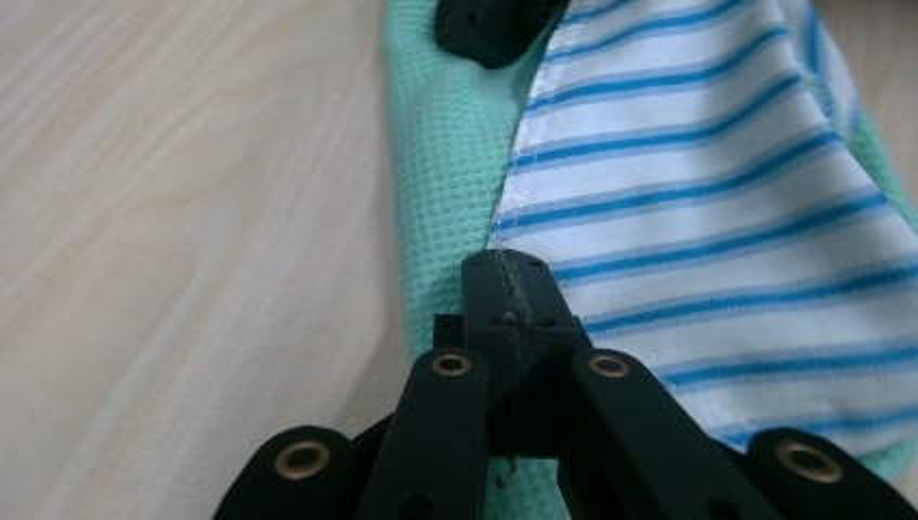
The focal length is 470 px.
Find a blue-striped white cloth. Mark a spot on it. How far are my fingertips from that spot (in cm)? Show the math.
Where the fingertips would meet: pixel (501, 287), depth ≈ 11.2 cm
Blue-striped white cloth: pixel (717, 232), depth ≈ 11.4 cm
Ahead = object depth - fingertip depth = 11.4 - 11.2 = 0.2 cm
Right of the fingertips ≈ 5.3 cm
Down from the fingertips ≈ -1.3 cm
Straight-line distance = √(ahead² + right² + down²) = √(0.2² + 5.3² + (-1.3)²) = 5.5 cm
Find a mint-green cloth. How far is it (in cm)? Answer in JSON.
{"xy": [457, 102], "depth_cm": 10.9}
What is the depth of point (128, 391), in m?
0.106
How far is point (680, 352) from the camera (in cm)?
10.0
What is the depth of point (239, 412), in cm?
10.6
